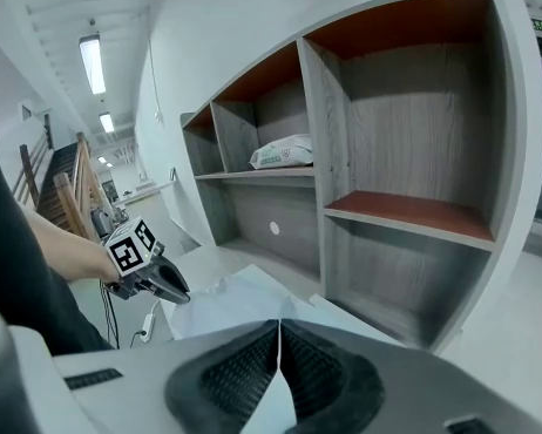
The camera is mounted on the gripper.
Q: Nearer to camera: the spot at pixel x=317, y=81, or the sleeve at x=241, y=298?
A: spot at pixel x=317, y=81
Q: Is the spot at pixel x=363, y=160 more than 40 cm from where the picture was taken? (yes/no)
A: no
